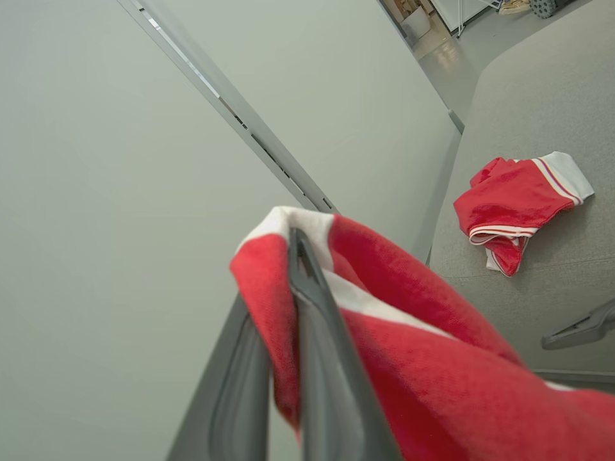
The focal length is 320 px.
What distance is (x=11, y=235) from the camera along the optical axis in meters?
0.341

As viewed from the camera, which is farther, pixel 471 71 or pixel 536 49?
pixel 471 71

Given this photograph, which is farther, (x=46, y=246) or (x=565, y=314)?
(x=565, y=314)

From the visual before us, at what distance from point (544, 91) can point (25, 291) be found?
3.237ft

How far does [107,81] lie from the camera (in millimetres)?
455

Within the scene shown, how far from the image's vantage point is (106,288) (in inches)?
16.11

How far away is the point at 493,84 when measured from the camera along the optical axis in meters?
0.909

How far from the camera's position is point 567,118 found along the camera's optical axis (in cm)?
56.7

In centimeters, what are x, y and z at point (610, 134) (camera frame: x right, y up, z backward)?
(43.8, 13.8, -47.2)

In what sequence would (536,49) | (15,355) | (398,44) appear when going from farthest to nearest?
(398,44)
(536,49)
(15,355)

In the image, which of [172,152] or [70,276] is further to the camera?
[172,152]

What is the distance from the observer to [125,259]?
43.4 centimetres

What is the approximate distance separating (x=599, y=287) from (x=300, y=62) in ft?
2.350

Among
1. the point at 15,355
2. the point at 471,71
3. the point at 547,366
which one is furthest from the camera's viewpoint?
the point at 471,71

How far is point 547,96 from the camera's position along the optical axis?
0.666 metres

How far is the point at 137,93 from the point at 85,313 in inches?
14.01

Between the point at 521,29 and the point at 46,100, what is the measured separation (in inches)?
99.77

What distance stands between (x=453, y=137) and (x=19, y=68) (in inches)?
53.11

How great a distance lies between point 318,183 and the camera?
2.447 feet

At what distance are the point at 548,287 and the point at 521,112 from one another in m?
0.436

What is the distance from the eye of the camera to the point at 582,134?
51.5cm

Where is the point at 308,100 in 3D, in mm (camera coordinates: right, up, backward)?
(2, 322, -770)

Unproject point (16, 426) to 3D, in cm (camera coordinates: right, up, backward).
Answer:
(-33.1, -22.7, -31.5)
